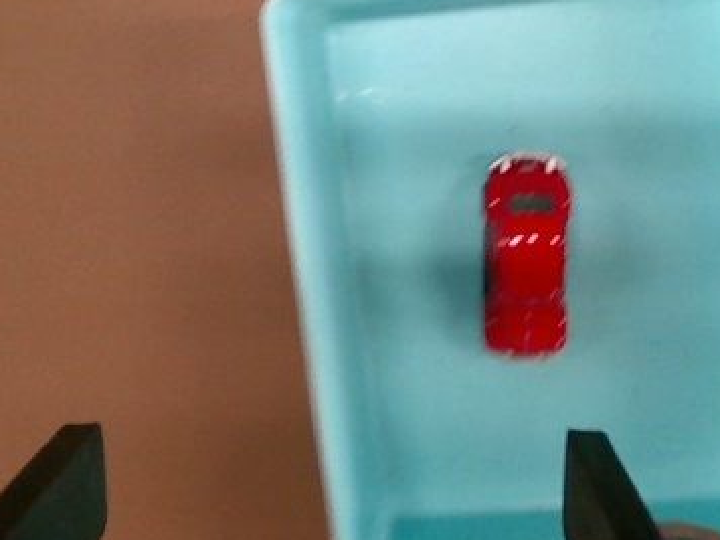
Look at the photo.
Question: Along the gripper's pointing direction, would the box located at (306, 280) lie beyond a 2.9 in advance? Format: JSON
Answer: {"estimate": true}

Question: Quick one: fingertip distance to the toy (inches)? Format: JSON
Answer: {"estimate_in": 9.9}

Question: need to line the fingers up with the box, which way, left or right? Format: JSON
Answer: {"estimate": "left"}

